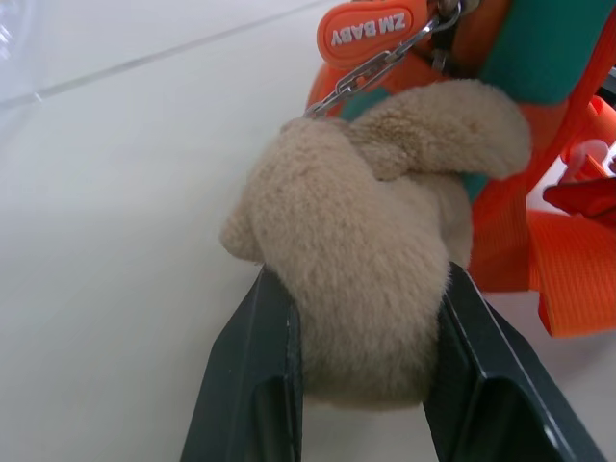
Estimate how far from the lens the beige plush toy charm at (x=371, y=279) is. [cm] 6.6
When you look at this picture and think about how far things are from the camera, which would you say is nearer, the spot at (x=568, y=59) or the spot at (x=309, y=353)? spot at (x=309, y=353)
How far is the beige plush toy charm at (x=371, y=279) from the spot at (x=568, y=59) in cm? 7.4
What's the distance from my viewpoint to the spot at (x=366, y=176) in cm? 8.0
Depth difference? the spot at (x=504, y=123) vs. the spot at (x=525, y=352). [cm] 2.7
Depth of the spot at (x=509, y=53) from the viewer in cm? 8.9
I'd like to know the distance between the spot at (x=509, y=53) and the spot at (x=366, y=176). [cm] 4.8
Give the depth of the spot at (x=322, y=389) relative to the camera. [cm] 7.1
